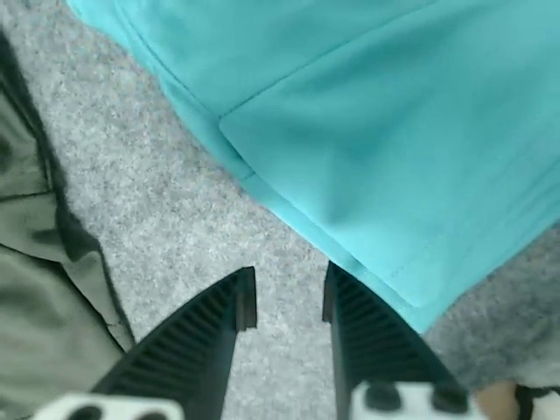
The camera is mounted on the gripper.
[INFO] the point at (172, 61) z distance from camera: 139 mm
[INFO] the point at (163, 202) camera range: 158 mm
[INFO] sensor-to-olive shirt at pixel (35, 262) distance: 159 mm
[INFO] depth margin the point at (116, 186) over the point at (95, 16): 22 mm
